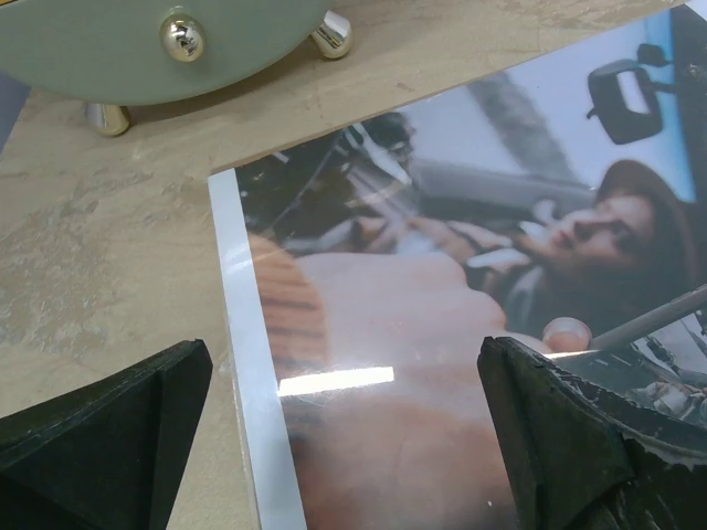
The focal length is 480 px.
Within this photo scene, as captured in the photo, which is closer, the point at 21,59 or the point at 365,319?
the point at 365,319

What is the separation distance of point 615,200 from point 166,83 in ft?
0.803

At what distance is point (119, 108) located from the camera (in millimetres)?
299

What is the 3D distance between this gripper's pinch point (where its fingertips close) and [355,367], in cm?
5.0

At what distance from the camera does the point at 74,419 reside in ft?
0.284

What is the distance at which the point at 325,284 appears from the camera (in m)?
0.219

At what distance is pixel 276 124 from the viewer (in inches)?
11.27

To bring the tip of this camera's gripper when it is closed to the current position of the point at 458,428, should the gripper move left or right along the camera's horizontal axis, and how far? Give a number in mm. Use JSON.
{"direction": "right", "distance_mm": 41}

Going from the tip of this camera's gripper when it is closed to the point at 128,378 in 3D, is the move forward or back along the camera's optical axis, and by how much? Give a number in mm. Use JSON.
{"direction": "back", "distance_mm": 39}

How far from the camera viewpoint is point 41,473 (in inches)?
3.04

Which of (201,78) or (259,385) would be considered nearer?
(259,385)

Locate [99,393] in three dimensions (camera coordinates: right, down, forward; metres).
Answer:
(-0.053, 0.027, 0.100)

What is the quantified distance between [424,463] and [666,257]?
5.05 inches

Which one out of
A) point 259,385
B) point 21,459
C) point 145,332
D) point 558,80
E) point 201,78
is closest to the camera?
point 21,459

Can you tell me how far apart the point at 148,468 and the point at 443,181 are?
0.582 feet

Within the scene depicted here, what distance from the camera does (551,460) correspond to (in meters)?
0.102

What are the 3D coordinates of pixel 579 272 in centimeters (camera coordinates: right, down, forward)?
(9.5, 0.3, 19.4)

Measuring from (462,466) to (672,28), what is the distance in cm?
25.8

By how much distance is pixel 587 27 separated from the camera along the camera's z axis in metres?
0.270

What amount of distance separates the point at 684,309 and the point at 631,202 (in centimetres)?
5.3

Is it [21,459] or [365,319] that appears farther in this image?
[365,319]

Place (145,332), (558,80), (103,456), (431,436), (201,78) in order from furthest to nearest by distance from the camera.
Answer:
(201,78), (558,80), (145,332), (431,436), (103,456)

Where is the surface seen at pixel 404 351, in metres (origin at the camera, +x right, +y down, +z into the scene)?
(0.021, 0.036, 0.194)

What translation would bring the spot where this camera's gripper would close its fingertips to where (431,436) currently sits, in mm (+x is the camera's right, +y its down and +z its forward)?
(31, 38, 27)

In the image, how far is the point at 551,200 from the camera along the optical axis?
0.214 m

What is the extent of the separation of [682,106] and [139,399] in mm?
263

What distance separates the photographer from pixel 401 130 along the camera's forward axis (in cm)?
25.8
